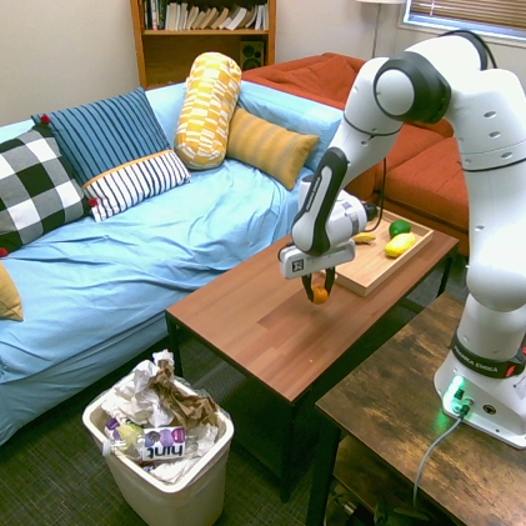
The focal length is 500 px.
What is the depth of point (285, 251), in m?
1.20
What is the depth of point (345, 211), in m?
1.06
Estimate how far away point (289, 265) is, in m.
1.21
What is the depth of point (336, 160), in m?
0.94
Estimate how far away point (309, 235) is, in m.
1.03
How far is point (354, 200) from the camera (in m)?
1.09
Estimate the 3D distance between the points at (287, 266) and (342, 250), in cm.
15.2
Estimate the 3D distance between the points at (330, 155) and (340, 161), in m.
0.03
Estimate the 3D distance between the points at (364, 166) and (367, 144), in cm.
4.5
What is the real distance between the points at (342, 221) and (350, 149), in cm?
17.9
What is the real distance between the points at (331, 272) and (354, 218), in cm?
24.4
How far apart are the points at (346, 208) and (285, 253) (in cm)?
20.7
